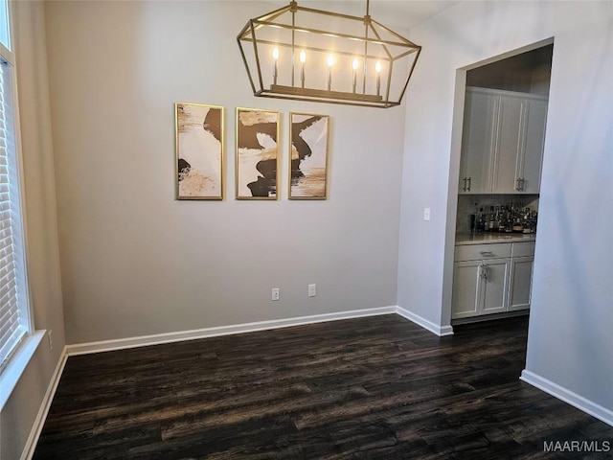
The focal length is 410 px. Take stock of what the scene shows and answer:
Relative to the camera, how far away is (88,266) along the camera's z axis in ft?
10.8

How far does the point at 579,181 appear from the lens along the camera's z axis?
8.58 ft

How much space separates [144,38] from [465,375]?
3627 millimetres

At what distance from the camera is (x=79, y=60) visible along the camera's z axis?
311cm

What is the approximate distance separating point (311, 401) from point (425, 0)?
3.32 metres

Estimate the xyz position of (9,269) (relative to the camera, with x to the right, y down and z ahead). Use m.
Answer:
(-1.57, 0.21, 2.16)

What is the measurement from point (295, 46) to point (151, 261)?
7.47ft

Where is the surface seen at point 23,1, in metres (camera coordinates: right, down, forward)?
(-1.67, -1.35, 2.41)

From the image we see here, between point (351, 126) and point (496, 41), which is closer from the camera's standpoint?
point (496, 41)

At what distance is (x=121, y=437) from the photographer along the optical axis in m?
2.30

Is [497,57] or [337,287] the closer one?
[497,57]

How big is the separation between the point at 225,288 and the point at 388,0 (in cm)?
289

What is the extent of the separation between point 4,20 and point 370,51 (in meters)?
2.90

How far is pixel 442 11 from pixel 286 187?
2.12 m

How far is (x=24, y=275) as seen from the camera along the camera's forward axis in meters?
2.28

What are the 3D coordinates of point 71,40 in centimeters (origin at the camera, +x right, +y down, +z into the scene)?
(-177, -142, 306)

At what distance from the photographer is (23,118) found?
7.72 ft

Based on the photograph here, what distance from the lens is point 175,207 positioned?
349 centimetres

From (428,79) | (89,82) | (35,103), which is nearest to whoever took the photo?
(35,103)

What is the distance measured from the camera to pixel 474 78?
452 cm

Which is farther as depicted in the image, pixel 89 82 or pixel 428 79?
pixel 428 79

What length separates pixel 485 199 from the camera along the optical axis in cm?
477

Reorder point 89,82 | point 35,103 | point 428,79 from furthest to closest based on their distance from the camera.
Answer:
1. point 428,79
2. point 89,82
3. point 35,103
